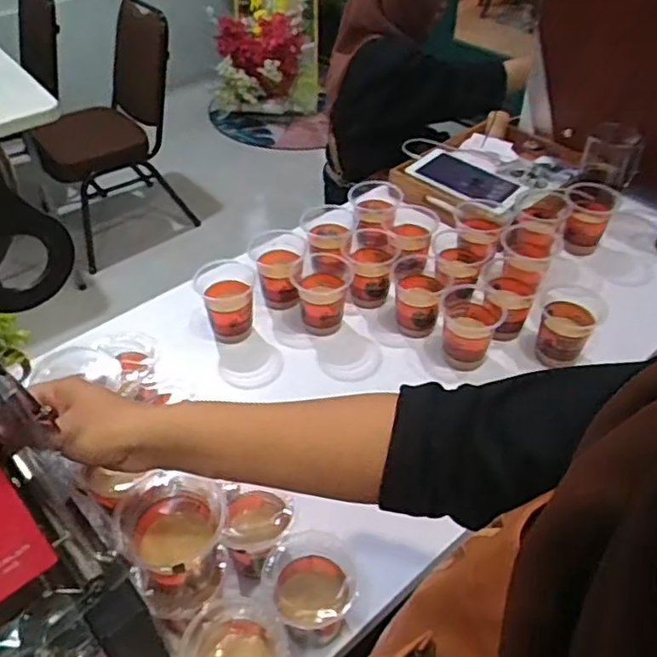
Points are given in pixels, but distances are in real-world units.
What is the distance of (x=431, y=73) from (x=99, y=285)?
1.42 metres

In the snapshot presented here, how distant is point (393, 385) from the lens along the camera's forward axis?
90.8 centimetres

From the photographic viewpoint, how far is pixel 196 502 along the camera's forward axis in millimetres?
587

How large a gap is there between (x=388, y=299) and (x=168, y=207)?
1747mm

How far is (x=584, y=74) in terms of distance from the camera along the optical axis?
4.244 feet

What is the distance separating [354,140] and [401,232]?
676mm

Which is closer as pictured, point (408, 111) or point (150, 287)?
point (408, 111)

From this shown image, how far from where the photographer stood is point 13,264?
7.519 ft

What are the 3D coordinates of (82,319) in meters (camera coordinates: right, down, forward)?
(-0.878, -0.032, 2.290)

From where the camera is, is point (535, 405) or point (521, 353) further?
point (521, 353)

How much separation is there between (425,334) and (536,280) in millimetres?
188

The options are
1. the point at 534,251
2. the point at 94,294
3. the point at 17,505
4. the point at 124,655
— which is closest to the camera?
the point at 17,505

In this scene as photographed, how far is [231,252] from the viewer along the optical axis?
2444 mm

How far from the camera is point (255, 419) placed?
48.8 cm

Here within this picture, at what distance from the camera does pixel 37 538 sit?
1.415 ft

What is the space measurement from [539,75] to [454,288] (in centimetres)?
63.2

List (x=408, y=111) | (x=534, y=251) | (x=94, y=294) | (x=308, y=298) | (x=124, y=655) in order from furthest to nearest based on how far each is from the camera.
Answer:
1. (x=94, y=294)
2. (x=408, y=111)
3. (x=534, y=251)
4. (x=308, y=298)
5. (x=124, y=655)

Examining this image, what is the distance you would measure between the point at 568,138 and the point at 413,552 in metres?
0.87

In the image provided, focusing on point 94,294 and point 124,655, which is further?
point 94,294

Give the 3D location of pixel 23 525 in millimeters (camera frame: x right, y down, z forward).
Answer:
(-201, 130, 422)

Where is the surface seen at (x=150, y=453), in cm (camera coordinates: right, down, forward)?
(-13.5, 9.5, 48.6)

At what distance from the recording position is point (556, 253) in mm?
1031

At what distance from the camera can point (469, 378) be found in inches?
35.76
